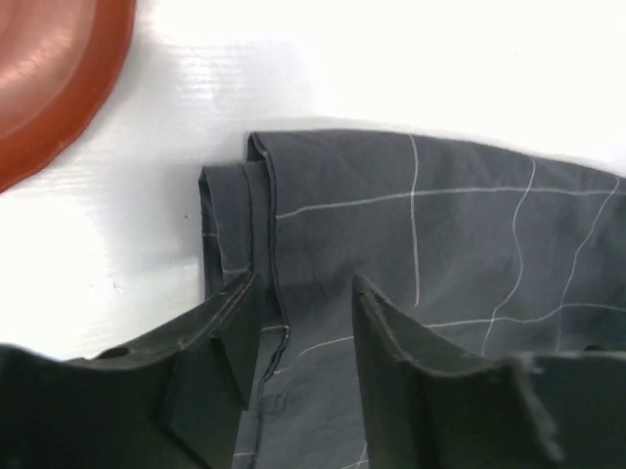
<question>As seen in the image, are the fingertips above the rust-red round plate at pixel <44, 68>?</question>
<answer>no</answer>
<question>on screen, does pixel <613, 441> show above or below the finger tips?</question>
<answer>below</answer>
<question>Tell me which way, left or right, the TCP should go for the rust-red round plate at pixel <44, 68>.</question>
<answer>left</answer>
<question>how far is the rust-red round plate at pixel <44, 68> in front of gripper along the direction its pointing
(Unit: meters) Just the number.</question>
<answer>0.046</answer>
